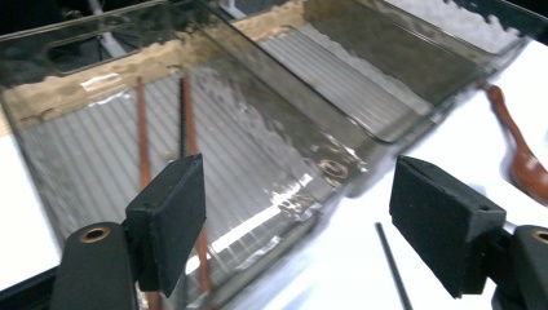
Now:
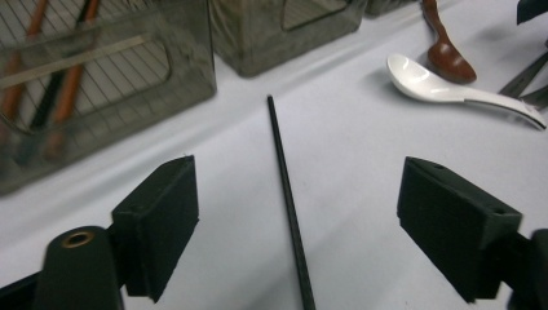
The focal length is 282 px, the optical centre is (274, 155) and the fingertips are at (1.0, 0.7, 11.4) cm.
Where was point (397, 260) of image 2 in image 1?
out of view
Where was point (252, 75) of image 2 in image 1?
[359, 193]
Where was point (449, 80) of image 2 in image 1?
[541, 204]
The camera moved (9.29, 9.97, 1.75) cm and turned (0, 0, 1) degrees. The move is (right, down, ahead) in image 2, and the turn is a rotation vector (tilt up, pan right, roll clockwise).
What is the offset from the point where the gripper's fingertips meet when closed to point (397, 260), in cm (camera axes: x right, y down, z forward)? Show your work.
Same point in image 1: out of view, so can't triangulate
Estimated depth ≈ 15.2 cm
Right of the camera = (x - centre x) * depth / focal length = (397 - 274) * 15.2 / 282 = 6.6 cm
Down from the camera = (y - centre y) * depth / focal length = (260 - 155) * 15.2 / 282 = 5.7 cm
Offset = (right, down, depth) - fingertips = (6.6, 5.7, 15.2) - (1.0, 0.7, 11.4) = (5.6, 5.0, 3.8) cm
If I closed now, would that point be between the fingertips? no
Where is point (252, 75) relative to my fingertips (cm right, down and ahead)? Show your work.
Same point in image 1: (359, 193)
Lens distortion: small
With the camera's turn undone = (359, 193) rotated by (0, 0, -1) degrees = (360, 192)
Parallax in y = 192 - 75 = 117 px
Pixels from centre = 192 - 155 = 37 px
Depth = (focal length * move down - pixels from centre * move ahead) / parallax = (282 * 9.97 - 37 * 1.75) / 117 = (2811.54 - 64.75) / 117 = 2746.79 / 117 = 23.5 cm
Right of the camera = (x - centre x) * depth / focal length = (252 - 274) * 23.5 / 282 = -1.8 cm
Down from the camera = (y - centre y) * depth / focal length = (75 - 155) * 23.5 / 282 = -6.7 cm
Offset = (right, down, depth) - fingertips = (-1.8, -6.7, 23.5) - (1.0, 0.7, 11.4) = (-2.8, -7.4, 12.1) cm
If I closed now, would that point be between the fingertips? no
